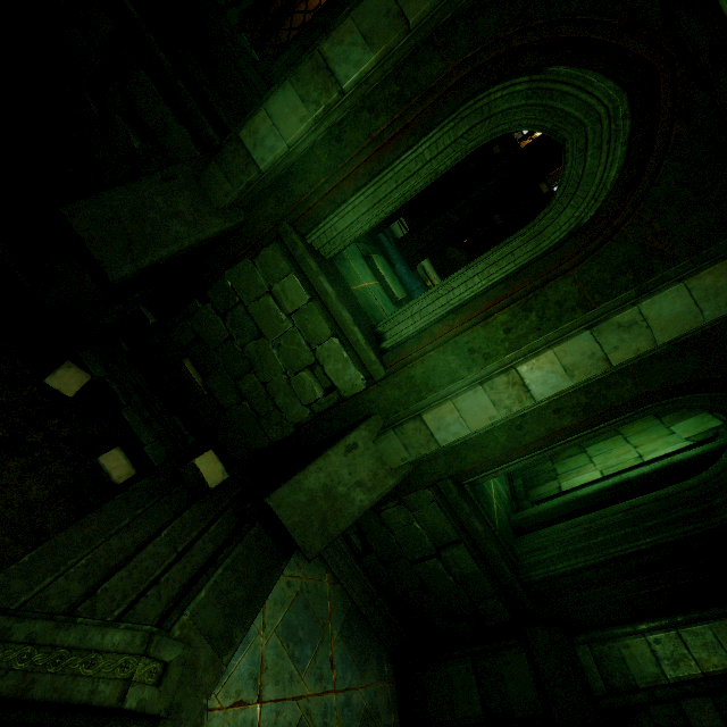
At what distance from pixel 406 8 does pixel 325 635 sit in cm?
718

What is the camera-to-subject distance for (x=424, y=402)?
4.68 metres

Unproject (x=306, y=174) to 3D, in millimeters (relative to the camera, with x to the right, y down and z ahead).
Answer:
(-684, -2254, 4332)

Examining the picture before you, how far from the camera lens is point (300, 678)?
4203mm

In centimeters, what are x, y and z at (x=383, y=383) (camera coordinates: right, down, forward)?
(26, 26, 477)

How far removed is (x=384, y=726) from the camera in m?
4.84

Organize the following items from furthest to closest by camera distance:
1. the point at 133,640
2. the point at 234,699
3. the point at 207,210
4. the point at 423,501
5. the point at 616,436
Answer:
the point at 616,436 → the point at 423,501 → the point at 207,210 → the point at 234,699 → the point at 133,640

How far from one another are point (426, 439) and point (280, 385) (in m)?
2.17

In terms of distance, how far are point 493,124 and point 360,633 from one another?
698cm

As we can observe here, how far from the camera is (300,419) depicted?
5238mm

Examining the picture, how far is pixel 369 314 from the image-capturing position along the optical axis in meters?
5.59

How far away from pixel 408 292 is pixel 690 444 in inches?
257

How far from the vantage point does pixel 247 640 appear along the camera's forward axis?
12.9ft

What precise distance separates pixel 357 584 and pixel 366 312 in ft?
13.7

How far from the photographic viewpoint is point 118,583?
144 inches

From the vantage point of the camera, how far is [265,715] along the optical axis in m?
3.70

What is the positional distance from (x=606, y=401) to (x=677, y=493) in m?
2.02

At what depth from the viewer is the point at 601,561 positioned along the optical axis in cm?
496

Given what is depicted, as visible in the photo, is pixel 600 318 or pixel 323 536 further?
pixel 323 536

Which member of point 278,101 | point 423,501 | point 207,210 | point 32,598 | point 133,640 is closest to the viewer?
point 133,640

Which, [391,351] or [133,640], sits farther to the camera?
[391,351]

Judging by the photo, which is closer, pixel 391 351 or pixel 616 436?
pixel 391 351

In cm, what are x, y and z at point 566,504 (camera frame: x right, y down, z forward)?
(331, 231, 593)
